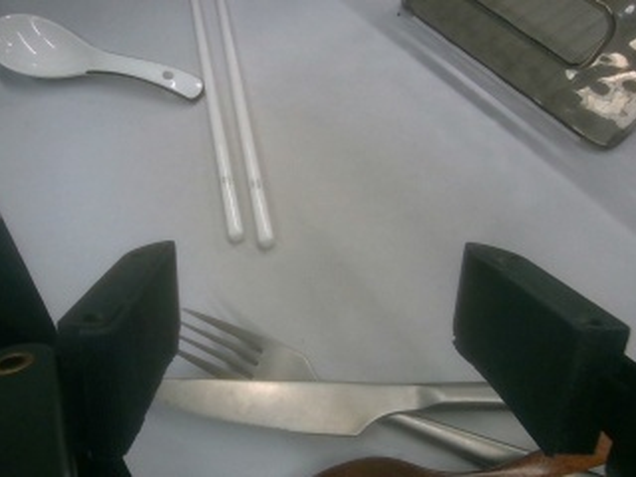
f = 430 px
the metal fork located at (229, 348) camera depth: 18.2 centimeters.
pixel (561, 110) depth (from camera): 23.3 centimeters.
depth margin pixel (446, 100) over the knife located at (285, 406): 7.7 centimeters.
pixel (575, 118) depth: 23.0 centimeters.
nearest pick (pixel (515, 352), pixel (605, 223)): Pixel (515, 352).
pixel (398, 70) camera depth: 25.6 centimeters.
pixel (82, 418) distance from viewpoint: 6.3 centimeters.
